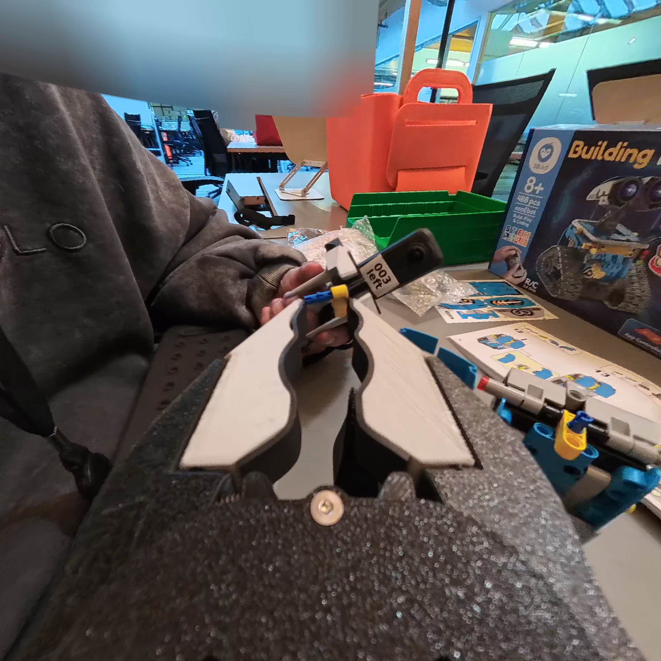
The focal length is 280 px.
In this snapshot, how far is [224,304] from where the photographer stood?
32.4cm

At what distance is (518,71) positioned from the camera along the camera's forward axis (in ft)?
12.922

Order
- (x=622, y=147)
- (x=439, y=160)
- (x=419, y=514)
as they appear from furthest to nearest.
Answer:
(x=439, y=160) > (x=622, y=147) > (x=419, y=514)

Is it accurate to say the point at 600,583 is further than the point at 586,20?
No

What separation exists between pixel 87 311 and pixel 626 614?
1.435 ft

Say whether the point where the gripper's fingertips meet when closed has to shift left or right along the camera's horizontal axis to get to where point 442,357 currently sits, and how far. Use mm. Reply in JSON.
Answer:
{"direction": "right", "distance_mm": 122}

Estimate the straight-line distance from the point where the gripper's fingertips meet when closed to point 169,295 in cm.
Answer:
25.6

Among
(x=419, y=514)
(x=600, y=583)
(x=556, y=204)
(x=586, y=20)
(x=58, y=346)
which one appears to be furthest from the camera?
(x=586, y=20)

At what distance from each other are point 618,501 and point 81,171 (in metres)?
0.395

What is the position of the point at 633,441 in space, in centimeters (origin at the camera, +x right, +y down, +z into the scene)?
(12.5, 4.6, 11.4)

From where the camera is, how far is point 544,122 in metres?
3.668

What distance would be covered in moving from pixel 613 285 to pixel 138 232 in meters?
0.580

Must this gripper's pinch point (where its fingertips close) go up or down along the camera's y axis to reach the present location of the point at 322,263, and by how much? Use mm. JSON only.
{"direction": "up", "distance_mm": 101}

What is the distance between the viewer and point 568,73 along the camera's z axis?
337.2 cm

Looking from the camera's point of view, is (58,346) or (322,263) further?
(322,263)

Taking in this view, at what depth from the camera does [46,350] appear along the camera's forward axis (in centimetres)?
23.6

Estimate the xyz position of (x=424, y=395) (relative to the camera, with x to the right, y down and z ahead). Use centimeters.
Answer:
(2.7, 1.9, 8.0)

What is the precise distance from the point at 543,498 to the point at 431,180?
0.744 m

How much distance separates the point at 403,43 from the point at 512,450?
6.051 metres

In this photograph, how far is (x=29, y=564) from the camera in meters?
0.169

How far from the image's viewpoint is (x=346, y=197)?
83.6cm

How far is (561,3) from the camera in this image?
11.155ft

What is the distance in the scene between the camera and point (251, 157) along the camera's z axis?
2721 millimetres

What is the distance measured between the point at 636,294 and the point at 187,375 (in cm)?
52.1

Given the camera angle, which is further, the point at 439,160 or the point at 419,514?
the point at 439,160

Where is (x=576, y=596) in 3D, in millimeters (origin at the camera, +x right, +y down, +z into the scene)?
(39, 42, 44)

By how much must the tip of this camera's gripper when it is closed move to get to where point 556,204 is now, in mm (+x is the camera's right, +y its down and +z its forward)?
(324, -165, 244)
